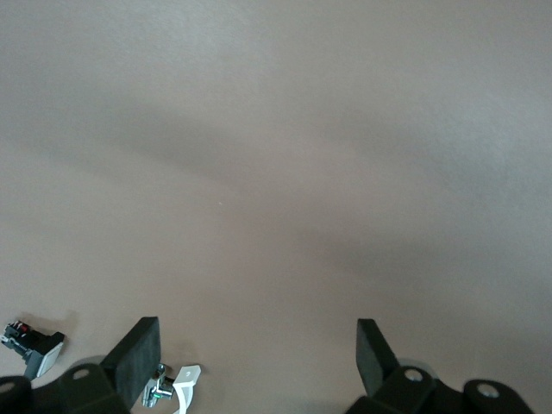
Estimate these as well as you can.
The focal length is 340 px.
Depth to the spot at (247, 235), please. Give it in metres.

That's 0.326 m.

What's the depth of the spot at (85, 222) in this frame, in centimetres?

It's 33.6 cm away.

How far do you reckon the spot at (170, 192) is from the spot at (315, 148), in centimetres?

The distance is about 14.2 cm.

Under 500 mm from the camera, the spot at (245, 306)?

Yes.

